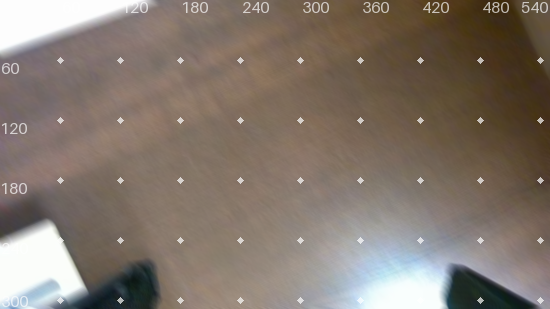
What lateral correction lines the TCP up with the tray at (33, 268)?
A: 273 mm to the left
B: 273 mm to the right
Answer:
A: 273 mm to the left
